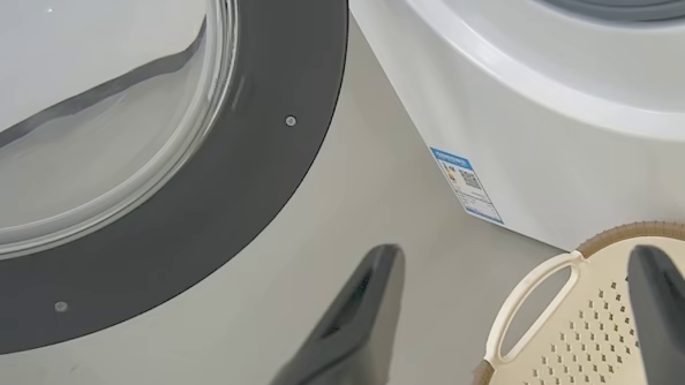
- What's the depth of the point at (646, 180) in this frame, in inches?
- About 15 in.
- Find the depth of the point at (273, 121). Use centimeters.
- About 45 cm.
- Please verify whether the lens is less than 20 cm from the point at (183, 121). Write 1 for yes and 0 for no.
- 0
